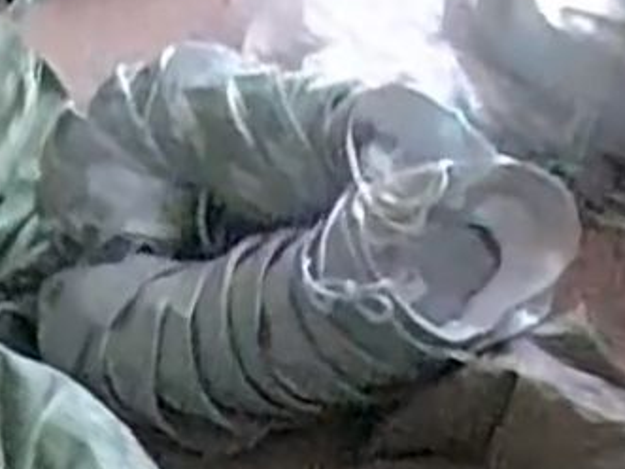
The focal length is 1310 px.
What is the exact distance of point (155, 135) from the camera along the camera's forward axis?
1.205 m

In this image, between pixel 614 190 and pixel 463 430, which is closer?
pixel 463 430

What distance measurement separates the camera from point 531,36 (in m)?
1.528

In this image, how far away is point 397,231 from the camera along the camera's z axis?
3.773 feet

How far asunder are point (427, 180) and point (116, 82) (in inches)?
12.43

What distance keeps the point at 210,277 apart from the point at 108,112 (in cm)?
18.8

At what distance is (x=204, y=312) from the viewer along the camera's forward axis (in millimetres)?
1165

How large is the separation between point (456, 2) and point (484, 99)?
176 millimetres

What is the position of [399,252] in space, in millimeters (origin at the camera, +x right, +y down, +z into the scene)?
(75, 15, 1152)

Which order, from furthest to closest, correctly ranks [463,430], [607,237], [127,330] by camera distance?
[607,237] → [127,330] → [463,430]

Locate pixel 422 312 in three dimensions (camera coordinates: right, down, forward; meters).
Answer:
(0.092, 0.065, 1.116)

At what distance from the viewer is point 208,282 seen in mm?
1163

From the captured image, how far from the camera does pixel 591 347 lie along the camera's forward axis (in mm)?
1137

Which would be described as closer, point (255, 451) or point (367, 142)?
point (255, 451)

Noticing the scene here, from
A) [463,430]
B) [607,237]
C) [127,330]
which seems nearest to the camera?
[463,430]

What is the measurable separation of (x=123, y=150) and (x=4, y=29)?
369 millimetres

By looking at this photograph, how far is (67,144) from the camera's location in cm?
121.2

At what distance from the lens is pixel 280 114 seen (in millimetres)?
1173

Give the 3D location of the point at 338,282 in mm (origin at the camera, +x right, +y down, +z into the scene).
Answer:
(22, 40, 1090)

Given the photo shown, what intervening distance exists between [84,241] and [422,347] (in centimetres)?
32.6

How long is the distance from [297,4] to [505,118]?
17.10 inches

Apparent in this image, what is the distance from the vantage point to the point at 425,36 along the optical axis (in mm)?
1713

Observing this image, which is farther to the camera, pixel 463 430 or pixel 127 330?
pixel 127 330
